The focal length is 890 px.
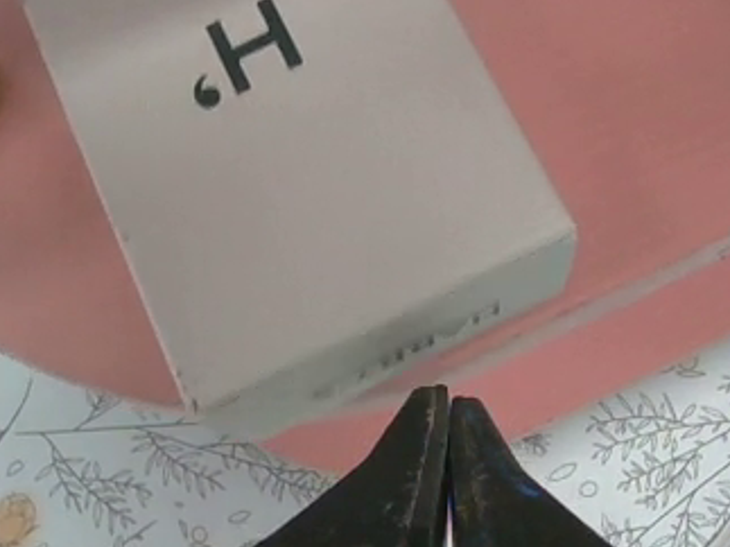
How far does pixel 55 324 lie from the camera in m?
0.158

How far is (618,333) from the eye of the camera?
307 mm

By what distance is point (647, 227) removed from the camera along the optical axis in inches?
5.79

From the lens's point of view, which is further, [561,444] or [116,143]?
[561,444]

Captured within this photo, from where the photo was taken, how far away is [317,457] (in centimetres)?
31.3

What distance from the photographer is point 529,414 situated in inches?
11.98

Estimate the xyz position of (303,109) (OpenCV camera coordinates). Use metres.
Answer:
(-0.008, -0.023, 0.125)

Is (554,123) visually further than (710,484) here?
No

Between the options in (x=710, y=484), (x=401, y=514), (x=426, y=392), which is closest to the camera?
(x=401, y=514)

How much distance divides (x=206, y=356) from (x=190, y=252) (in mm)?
14

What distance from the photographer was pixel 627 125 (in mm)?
153

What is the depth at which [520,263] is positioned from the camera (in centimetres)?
11.8

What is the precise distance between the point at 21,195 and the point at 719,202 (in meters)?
0.123

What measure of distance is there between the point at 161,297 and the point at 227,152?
22 millimetres

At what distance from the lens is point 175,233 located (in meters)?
0.123

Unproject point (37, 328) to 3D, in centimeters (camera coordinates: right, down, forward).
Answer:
(-5.6, 1.0, 15.9)

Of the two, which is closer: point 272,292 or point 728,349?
point 272,292

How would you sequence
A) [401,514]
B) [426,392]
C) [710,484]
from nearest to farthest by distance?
[401,514] < [426,392] < [710,484]

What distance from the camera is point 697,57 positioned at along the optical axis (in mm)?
154

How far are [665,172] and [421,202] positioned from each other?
54mm

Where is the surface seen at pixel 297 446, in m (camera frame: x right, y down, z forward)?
(-0.023, 0.061, 0.314)

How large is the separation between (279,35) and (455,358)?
57mm

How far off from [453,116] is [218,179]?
0.033m
